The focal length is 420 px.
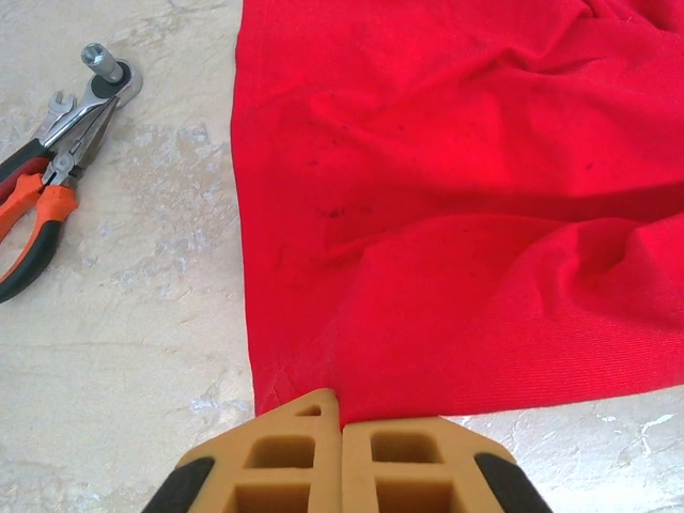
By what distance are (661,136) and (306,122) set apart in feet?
0.69

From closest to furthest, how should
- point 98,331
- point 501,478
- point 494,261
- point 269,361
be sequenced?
point 501,478, point 494,261, point 269,361, point 98,331

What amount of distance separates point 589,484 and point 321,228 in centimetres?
21.8

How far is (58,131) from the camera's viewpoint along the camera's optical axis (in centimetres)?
29.1

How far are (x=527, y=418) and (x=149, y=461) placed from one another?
24.0 cm

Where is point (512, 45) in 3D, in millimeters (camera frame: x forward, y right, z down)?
(255, 108, -129)

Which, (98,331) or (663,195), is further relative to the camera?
(98,331)

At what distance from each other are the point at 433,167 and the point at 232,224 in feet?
0.45

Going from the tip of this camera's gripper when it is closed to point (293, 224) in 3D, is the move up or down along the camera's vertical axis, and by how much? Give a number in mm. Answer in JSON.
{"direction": "up", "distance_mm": 53}

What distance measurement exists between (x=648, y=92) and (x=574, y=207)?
3.16 inches

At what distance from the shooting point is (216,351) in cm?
27.3

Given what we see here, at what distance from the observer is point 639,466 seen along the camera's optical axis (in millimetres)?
237

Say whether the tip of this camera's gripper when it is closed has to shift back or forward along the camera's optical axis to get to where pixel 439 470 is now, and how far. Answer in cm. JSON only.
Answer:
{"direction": "back", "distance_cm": 3.4}

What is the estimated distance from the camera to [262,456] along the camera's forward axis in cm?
7.1

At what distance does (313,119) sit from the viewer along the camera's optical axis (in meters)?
0.27

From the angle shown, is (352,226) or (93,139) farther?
(93,139)

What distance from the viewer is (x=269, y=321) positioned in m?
0.26

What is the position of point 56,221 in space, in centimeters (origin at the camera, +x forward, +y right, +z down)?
(28.4, -19.4, -2.2)

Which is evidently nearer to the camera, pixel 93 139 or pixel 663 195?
pixel 663 195

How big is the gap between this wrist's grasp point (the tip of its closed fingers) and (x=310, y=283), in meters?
0.17

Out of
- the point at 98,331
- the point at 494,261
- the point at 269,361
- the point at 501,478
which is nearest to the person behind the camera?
the point at 501,478

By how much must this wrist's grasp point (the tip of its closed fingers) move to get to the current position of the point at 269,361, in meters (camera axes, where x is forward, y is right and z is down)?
(0.164, -0.043, 0.033)

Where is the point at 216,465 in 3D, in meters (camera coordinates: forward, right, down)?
(0.062, -0.018, 0.032)

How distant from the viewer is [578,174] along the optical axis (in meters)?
0.24

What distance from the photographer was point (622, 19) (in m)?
0.26

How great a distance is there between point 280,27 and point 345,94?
76mm

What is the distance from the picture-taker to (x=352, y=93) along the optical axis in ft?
0.88
